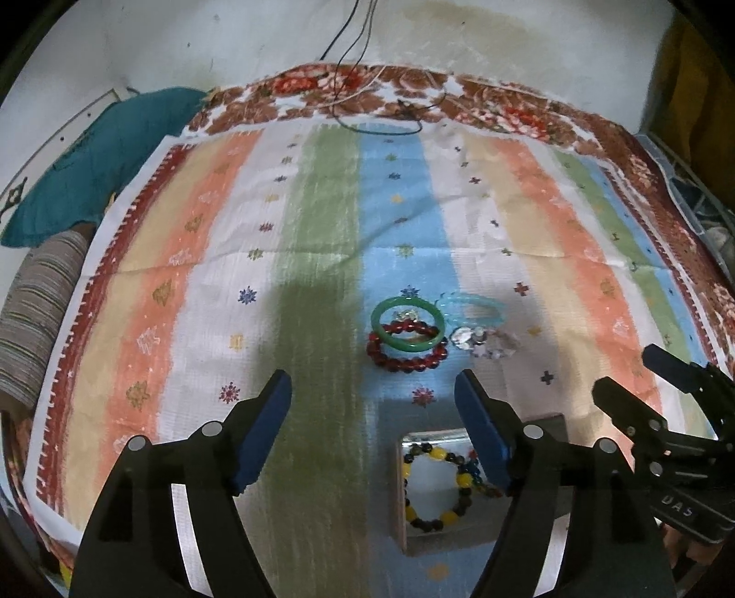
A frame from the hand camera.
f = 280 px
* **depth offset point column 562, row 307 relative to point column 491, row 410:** 0.220 m
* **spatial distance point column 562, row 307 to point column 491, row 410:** 0.303 m
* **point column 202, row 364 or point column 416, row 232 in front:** point column 202, row 364
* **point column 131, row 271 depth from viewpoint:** 0.310 m
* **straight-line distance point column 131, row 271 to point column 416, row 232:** 0.427 m
